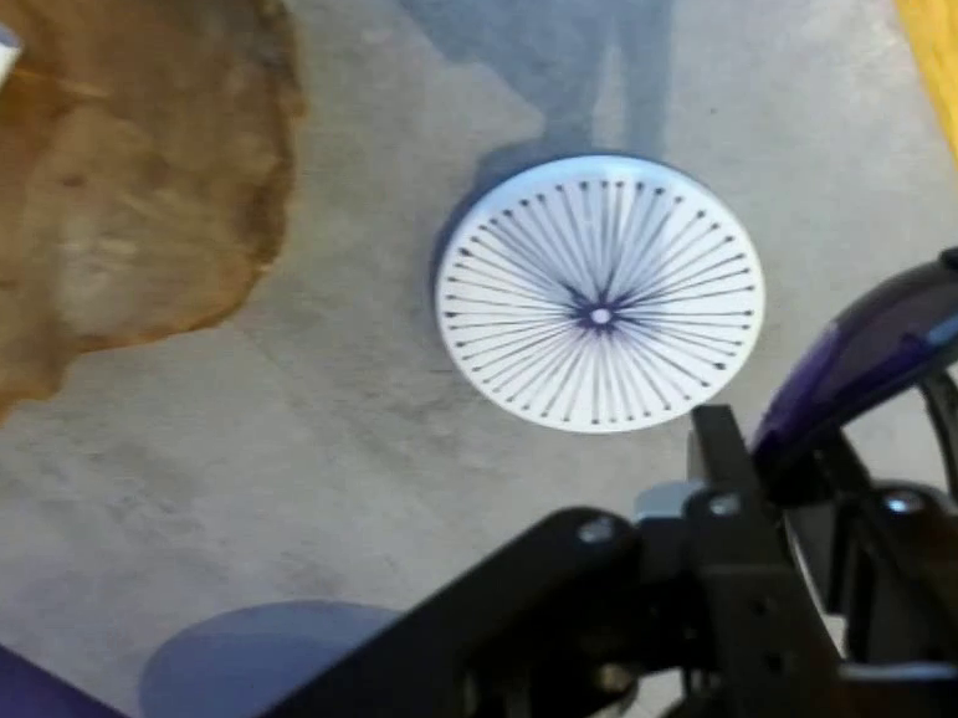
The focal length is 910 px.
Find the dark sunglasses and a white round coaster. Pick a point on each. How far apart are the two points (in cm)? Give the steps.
Dark sunglasses: at (908, 336), depth ≈ 13.1 cm
White round coaster: at (602, 286), depth ≈ 28.1 cm
Offset in the image plane ≈ 4.7 cm
Depth offset = 28.1 - 13.1 = 15.0 cm
Total distance = √(offset in the image plane² + depth offset²) = √(4.7² + 15.0²) = 15.7 cm
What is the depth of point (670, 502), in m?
0.14
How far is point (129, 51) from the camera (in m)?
0.22
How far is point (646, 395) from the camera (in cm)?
30.7
